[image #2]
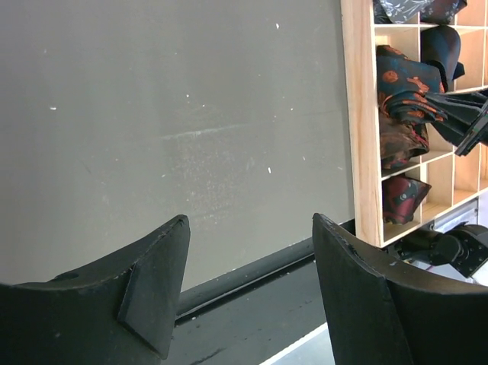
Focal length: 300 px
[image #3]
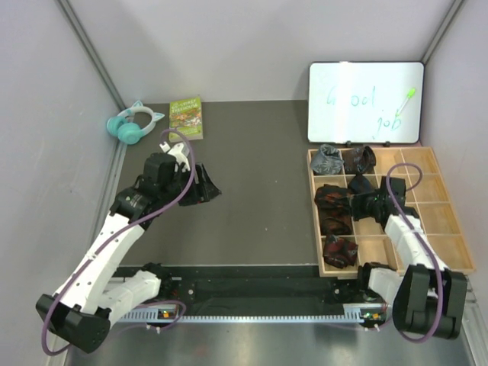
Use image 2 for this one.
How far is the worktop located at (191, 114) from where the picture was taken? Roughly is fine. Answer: Around 34 centimeters.
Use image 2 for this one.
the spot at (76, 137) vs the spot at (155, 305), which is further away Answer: My answer is the spot at (76, 137).
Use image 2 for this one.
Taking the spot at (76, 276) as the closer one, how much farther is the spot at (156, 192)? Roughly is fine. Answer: 25 centimeters.
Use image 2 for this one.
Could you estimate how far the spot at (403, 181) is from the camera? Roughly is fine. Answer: Somewhere near 44 centimeters.
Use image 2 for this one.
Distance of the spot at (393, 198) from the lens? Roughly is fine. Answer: It's roughly 45 centimeters from the lens.
